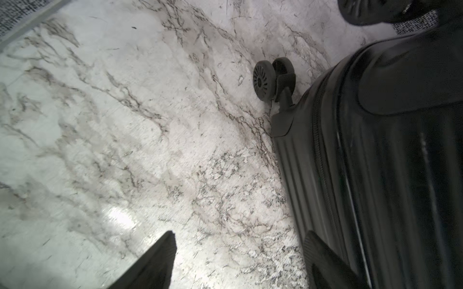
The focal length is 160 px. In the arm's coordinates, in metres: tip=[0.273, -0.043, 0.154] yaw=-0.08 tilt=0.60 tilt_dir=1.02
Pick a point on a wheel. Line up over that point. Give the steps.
Wheel: pixel (264, 75)
Spot straight below the gripper: (206, 191)
Gap right in the picture: about 0.073 m
Gap up in the picture: about 0.151 m
Picture right, in the arm's axes = (cos(yaw), sin(yaw)) = (cos(-0.08), sin(-0.08)) = (0.997, -0.080)
Picture up, in the arm's axes = (-sin(yaw), cos(yaw)) = (0.080, 0.997)
Move = gap right * picture right + gap up * picture up = 0.073 * (0.997, -0.080) + 0.151 * (0.080, 0.997) = (0.085, 0.145) m
New position = tip + move = (0.273, -0.043) + (0.085, 0.145) = (0.358, 0.102) m
Length of the move = sqrt(0.085^2 + 0.145^2) = 0.168 m
Lined up to begin with (within 0.02 m)? 0.168 >= 0.02, so no
